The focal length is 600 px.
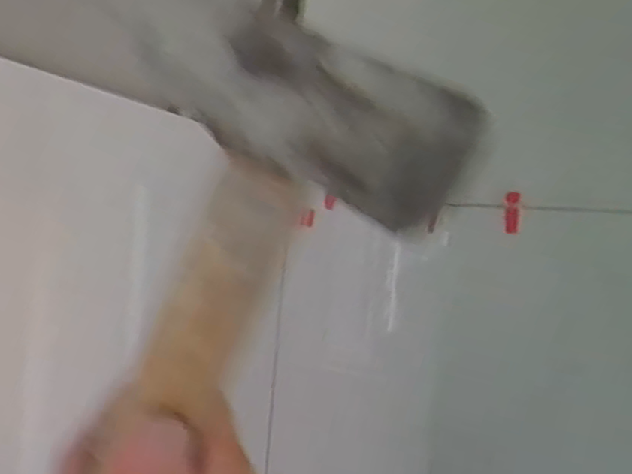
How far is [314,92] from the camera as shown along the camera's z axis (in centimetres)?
14.7

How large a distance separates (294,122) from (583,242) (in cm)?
85.7

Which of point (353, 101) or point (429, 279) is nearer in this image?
point (353, 101)

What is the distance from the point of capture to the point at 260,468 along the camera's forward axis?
57.3 cm

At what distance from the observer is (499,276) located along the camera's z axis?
3.129 feet

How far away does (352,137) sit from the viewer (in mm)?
143

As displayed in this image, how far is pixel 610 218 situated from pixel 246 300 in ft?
2.70

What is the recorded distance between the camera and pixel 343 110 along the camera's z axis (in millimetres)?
144

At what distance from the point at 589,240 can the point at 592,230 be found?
0.050ft

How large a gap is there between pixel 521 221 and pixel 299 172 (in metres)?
0.85

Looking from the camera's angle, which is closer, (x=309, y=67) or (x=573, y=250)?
(x=309, y=67)

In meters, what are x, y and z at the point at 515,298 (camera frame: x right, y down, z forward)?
(0.303, 0.093, 0.910)

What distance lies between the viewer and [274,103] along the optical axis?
0.15m

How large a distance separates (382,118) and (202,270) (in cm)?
7.6

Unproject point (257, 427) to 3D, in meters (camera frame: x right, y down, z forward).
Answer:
(-0.056, 0.182, 0.571)

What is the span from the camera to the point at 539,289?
89.4cm

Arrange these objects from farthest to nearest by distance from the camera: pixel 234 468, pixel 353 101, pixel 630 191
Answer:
1. pixel 630 191
2. pixel 234 468
3. pixel 353 101

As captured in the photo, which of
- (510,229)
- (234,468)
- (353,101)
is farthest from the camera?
(510,229)

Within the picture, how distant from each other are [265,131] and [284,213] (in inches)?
1.00

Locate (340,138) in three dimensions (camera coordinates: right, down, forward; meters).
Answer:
(0.006, -0.024, 0.145)

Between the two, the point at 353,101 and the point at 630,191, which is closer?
the point at 353,101

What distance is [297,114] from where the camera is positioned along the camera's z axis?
0.15 m

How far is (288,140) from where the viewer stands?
6.05 inches
